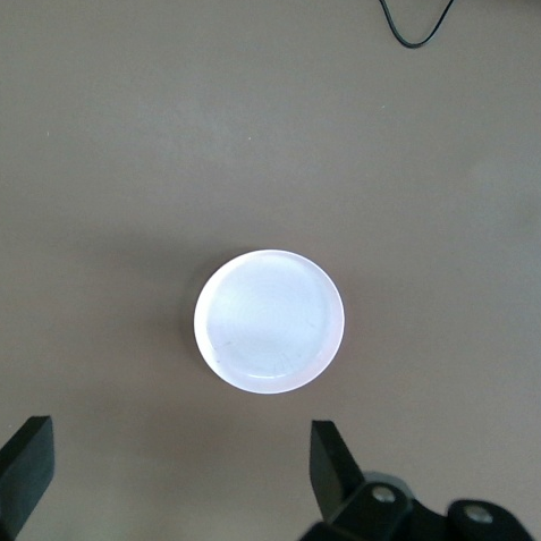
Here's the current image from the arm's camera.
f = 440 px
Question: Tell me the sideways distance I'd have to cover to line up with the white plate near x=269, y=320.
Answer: 8.3 centimetres to the right, approximately.

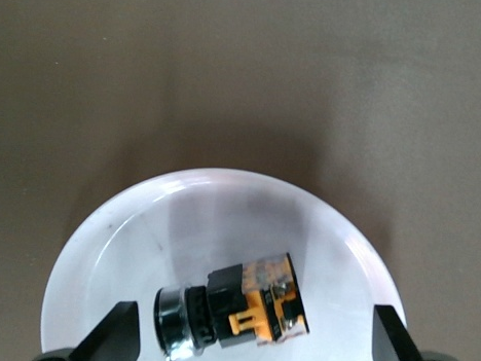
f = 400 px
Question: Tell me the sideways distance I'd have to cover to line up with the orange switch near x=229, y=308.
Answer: 1.3 centimetres to the left, approximately.

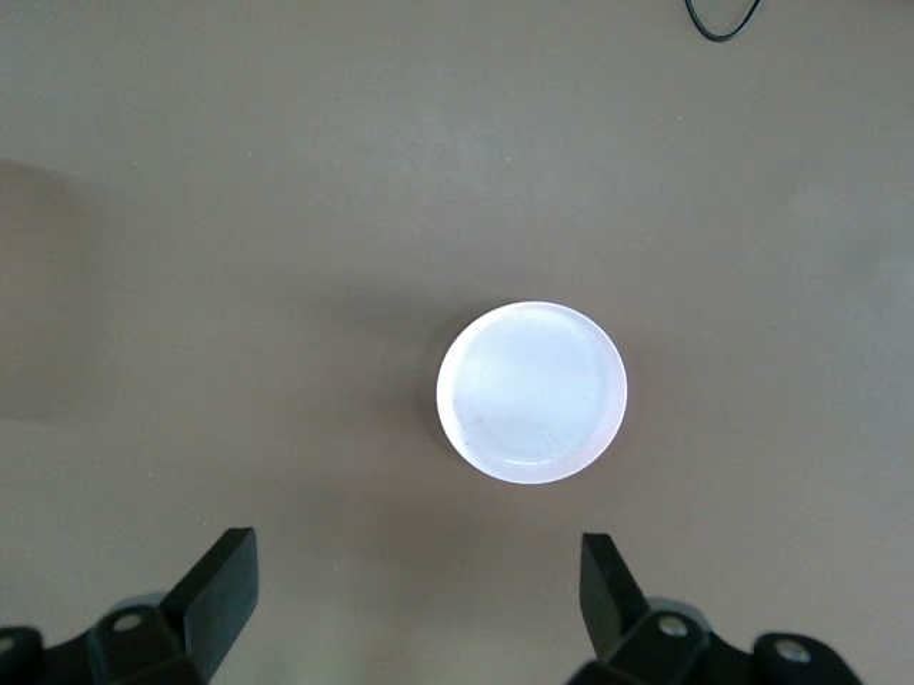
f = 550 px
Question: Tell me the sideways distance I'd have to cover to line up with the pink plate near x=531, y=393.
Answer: 8.5 centimetres to the right, approximately.

